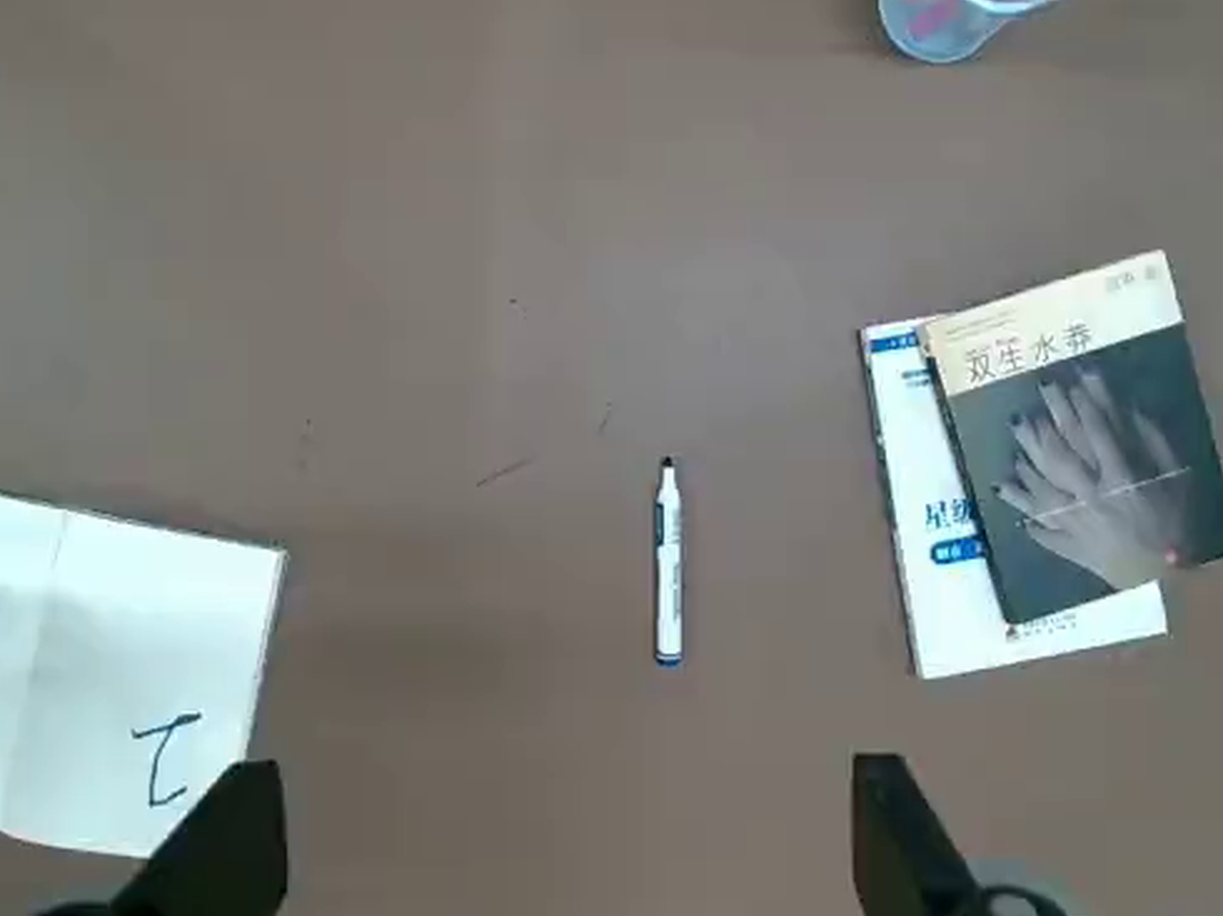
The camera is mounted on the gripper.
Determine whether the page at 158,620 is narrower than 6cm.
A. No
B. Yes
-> A
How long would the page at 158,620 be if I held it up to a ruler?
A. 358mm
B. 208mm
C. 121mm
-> B
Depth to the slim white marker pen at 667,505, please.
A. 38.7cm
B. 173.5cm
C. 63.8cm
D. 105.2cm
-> C
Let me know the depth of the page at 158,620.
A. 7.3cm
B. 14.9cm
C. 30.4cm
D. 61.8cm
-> D
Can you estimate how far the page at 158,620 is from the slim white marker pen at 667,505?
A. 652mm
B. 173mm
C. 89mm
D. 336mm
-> D
